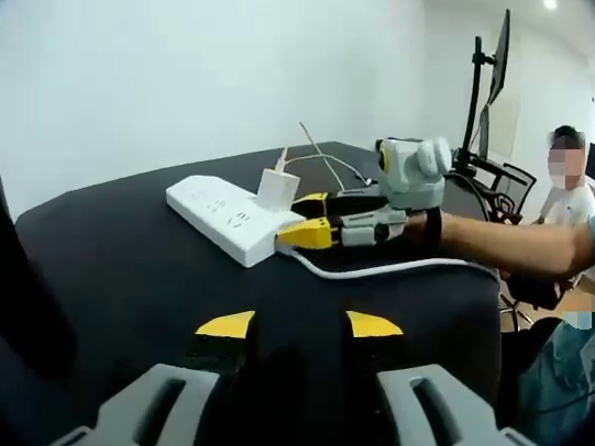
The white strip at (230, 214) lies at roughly 10.5 in from the camera.
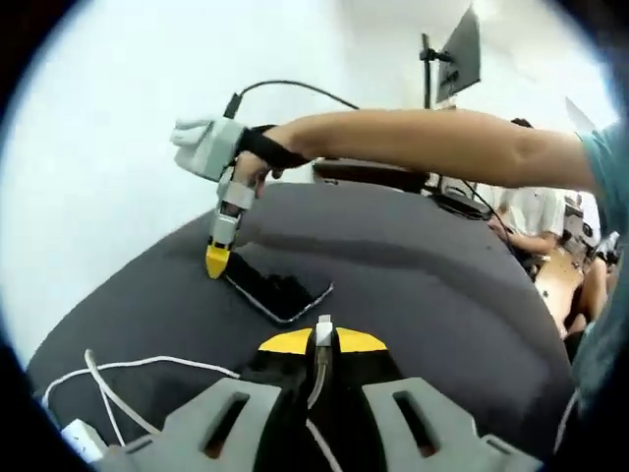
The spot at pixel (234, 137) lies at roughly 6.8 in from the camera.
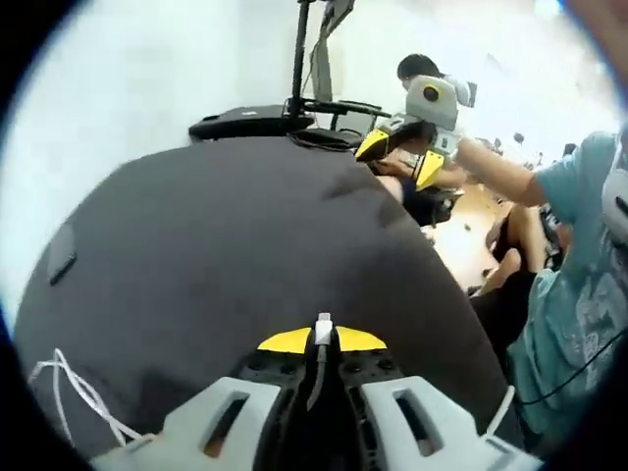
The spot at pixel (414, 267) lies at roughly 6.9 in from the camera.
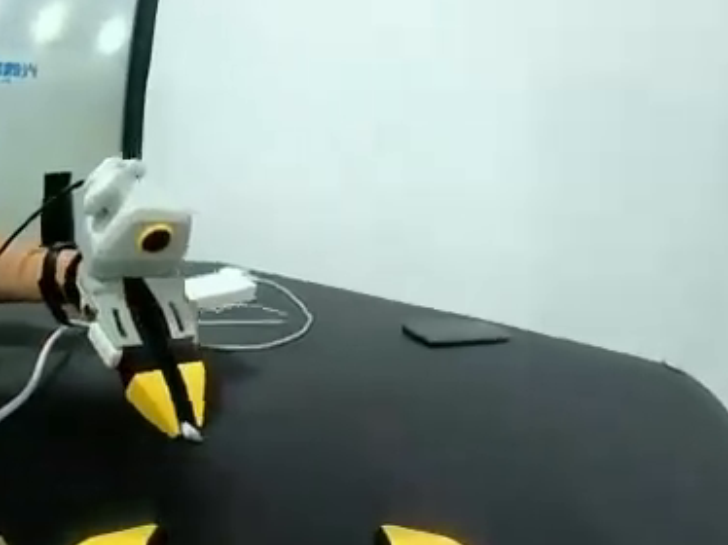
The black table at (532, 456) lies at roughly 10.7 in from the camera.
